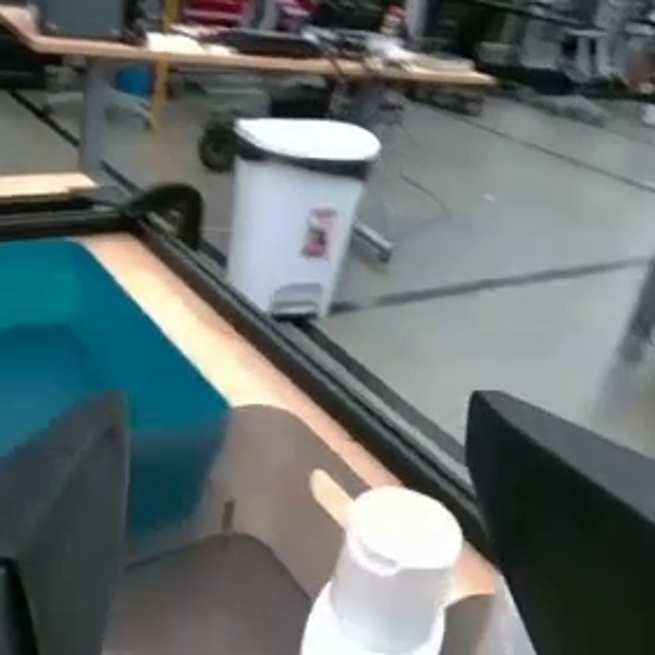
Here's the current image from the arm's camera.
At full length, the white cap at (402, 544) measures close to 3.9 cm.
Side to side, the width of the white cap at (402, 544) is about 2.8 cm.
